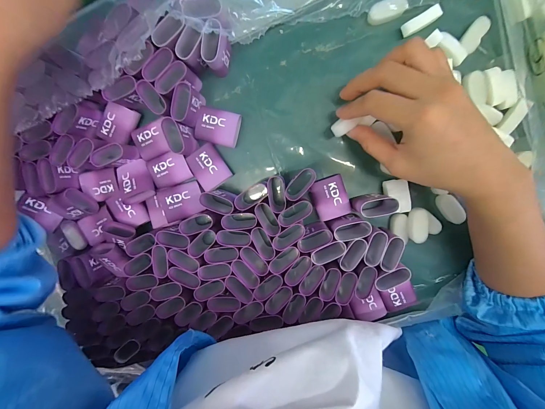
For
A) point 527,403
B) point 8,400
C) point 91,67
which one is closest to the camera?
point 8,400

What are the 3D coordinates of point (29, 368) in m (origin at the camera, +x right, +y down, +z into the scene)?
(-0.168, 0.113, 0.174)

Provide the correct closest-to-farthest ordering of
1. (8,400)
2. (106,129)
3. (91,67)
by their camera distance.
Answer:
1. (8,400)
2. (91,67)
3. (106,129)

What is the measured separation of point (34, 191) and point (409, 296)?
0.403 meters

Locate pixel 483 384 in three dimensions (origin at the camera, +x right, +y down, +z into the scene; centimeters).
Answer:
(16.7, 14.3, 19.9)

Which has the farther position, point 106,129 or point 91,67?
point 106,129

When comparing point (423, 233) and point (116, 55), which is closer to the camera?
point (116, 55)

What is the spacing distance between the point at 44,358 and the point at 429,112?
0.324m

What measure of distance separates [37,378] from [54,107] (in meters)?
0.224

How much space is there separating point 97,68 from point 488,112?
1.204 ft

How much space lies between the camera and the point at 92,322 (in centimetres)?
27.1

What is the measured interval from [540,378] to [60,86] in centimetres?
47.1

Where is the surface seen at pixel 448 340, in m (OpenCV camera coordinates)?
(0.165, 0.127, 0.237)

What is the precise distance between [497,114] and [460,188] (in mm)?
114

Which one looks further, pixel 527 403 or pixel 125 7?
pixel 125 7

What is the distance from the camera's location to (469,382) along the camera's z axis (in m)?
0.201

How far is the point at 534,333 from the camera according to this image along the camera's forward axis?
0.721 ft

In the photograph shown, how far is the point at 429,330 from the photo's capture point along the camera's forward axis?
25.1 centimetres

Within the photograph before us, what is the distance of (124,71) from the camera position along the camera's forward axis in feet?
0.753

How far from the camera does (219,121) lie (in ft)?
0.835

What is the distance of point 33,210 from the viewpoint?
0.266 meters

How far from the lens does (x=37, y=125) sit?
9.46 inches

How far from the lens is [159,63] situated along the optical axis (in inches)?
9.10
